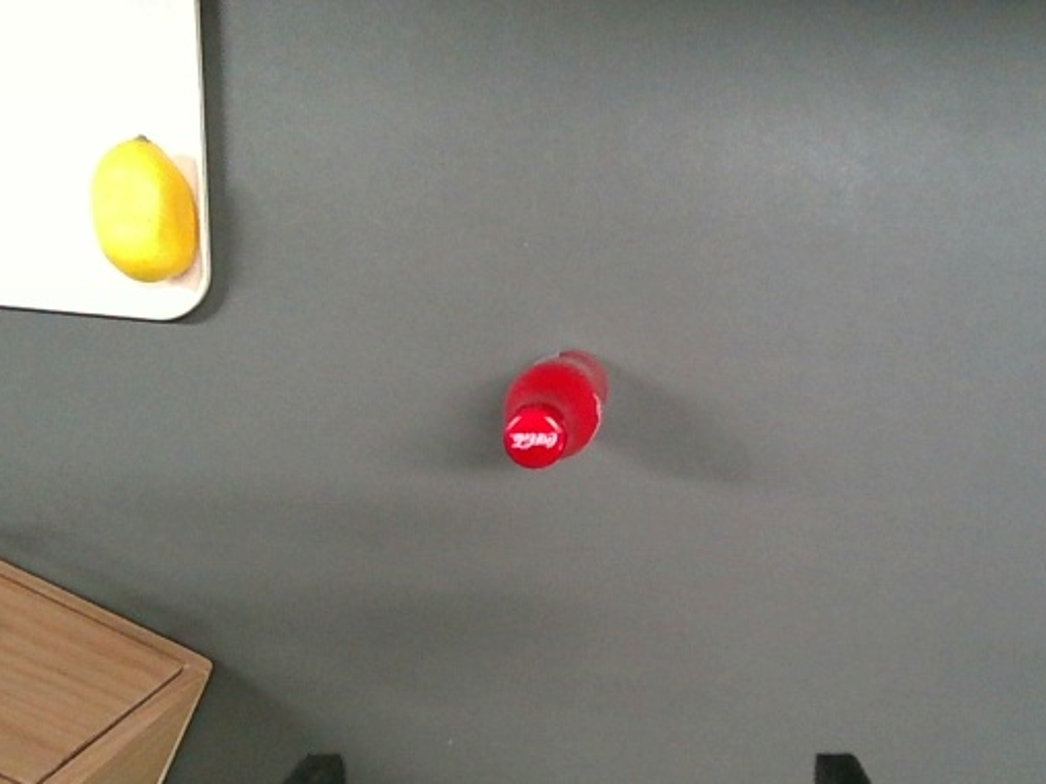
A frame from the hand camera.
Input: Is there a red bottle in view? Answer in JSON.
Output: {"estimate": true}
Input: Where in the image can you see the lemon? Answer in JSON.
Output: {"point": [143, 205]}
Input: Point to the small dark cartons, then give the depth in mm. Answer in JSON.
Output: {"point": null, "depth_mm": null}
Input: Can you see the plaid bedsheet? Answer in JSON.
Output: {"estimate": false}
